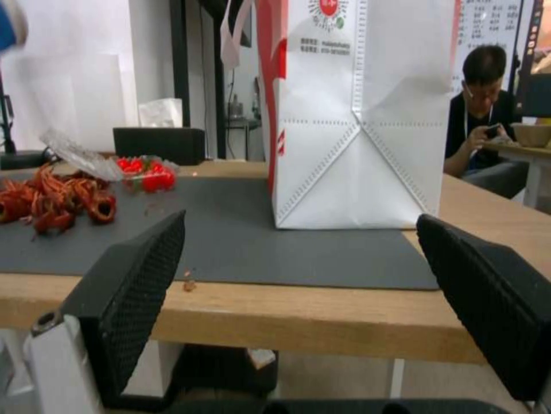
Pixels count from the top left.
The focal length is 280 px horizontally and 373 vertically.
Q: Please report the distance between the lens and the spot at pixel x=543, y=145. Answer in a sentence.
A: From the look of it, the spot at pixel x=543, y=145 is 1.155 m from the camera.
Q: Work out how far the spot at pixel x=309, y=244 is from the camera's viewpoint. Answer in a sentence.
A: The estimated depth of the spot at pixel x=309, y=244 from the camera is 0.296 m.
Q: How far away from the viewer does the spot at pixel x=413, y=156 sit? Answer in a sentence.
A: Seen from the camera, the spot at pixel x=413, y=156 lies at a depth of 0.322 m.
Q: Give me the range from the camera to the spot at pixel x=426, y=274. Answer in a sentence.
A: From the look of it, the spot at pixel x=426, y=274 is 0.240 m from the camera.
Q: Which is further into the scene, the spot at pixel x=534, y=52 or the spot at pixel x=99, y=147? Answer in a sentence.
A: Between the spot at pixel x=534, y=52 and the spot at pixel x=99, y=147, the more distant from the lens is the spot at pixel x=534, y=52.
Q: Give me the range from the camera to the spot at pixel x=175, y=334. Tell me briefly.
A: The spot at pixel x=175, y=334 sits 0.205 m from the camera.
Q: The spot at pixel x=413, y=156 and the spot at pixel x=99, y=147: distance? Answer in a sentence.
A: In the real scene, the spot at pixel x=413, y=156 and the spot at pixel x=99, y=147 are separated by 0.896 m, point to point.
